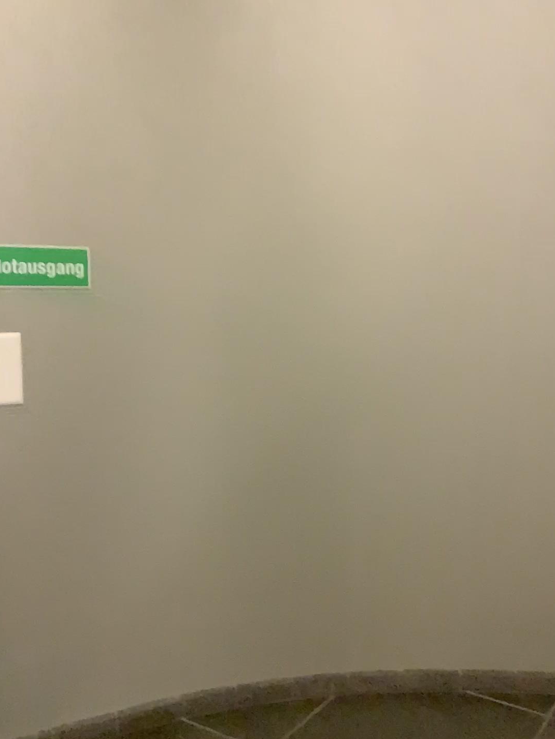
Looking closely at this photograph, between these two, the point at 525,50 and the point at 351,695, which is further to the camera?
the point at 351,695

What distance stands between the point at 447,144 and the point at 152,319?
1.13 metres

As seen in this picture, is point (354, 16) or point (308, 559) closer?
point (354, 16)

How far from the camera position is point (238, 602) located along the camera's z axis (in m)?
2.81

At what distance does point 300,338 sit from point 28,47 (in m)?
1.18

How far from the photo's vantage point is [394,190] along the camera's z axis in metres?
2.74

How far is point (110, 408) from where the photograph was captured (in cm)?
255

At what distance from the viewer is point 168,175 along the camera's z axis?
2.54 meters

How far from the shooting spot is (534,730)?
2.67m

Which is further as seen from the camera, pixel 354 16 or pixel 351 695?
pixel 351 695

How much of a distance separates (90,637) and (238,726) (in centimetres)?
57

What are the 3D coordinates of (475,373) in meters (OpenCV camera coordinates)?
(0.68, 0.01, 2.85)

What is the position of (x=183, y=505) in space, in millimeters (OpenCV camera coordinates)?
(-305, 444, 2698)

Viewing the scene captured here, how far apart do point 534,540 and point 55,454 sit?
1.67m

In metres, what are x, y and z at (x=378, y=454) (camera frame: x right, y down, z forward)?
(0.35, 0.30, 2.86)

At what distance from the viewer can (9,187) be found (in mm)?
2312

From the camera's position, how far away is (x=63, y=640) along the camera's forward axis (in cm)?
256

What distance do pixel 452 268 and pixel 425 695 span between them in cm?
149

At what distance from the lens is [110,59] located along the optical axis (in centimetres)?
241

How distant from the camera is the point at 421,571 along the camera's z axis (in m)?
2.93

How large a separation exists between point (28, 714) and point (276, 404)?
123 centimetres
